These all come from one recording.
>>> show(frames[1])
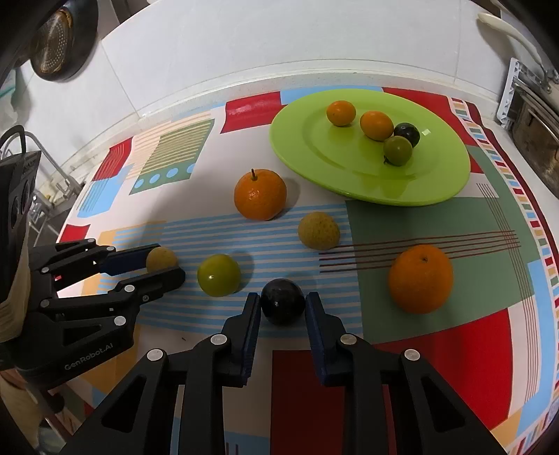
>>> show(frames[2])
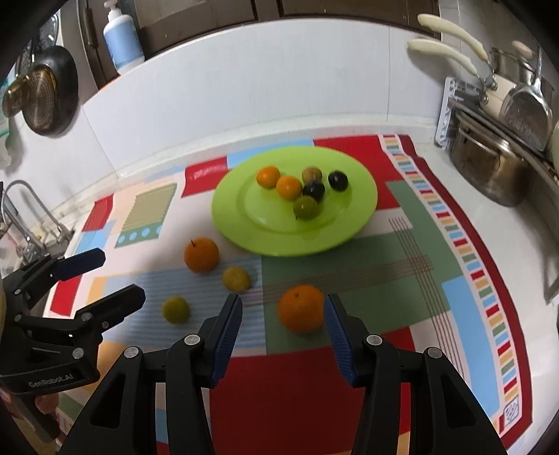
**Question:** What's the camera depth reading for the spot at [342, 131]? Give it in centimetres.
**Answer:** 34.2 cm

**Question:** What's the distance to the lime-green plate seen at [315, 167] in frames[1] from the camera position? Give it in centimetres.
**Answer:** 16.9 cm

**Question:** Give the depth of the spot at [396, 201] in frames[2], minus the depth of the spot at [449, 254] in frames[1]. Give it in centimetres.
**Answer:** 13.3 cm

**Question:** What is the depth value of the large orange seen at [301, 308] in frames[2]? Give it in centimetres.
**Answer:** 15.9 cm

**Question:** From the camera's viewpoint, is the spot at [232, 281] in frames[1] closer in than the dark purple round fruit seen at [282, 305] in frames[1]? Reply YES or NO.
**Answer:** NO

